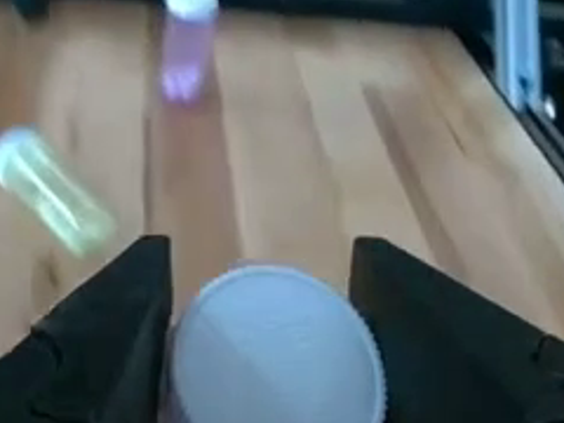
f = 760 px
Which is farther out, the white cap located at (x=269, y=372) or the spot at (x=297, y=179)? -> I think the spot at (x=297, y=179).
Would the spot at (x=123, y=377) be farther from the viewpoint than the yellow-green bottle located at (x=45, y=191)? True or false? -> False
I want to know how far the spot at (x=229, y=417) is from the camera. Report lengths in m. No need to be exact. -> It's roughly 0.09 metres from the lens.
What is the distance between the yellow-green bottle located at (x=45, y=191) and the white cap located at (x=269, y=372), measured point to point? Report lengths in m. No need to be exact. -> 0.26 metres or so.
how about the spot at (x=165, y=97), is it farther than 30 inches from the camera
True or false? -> False
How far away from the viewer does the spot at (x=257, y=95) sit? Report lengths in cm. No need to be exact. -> Looks like 45 centimetres.
